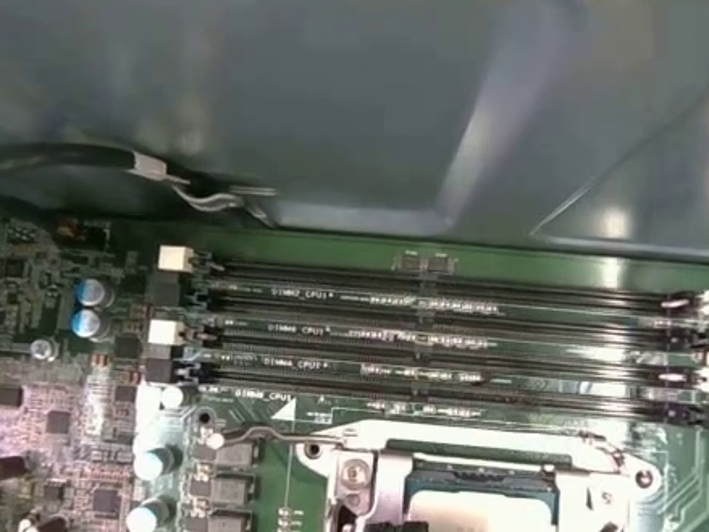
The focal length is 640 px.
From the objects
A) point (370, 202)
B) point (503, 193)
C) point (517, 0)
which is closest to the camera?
point (517, 0)

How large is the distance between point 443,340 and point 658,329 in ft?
0.200

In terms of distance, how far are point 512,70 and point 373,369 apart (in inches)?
4.35

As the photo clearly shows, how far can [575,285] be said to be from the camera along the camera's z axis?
7.24 inches

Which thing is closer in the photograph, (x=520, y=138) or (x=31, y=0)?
(x=31, y=0)

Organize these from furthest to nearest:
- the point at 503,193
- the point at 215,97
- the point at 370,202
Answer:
the point at 370,202 > the point at 503,193 > the point at 215,97

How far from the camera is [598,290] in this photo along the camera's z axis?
183 millimetres

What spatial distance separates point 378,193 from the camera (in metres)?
0.159

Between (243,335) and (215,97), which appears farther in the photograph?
(243,335)

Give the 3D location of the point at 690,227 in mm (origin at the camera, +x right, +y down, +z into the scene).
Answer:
(83, -10, 157)

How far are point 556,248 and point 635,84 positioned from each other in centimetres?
10.1

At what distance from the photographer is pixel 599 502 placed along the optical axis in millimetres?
171

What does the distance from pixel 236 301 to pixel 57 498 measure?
0.076m

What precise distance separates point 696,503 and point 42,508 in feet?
0.611

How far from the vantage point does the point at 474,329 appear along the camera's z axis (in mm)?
183

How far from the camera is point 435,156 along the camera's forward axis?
0.417ft

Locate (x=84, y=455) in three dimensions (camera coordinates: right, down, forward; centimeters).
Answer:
(-7.8, 5.4, 18.1)

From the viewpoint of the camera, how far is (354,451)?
0.578ft

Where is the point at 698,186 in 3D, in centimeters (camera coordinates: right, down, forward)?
(6.8, -1.6, 12.7)

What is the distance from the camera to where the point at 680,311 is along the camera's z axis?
0.581 feet

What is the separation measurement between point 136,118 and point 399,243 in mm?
87

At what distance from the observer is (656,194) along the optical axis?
5.28 inches
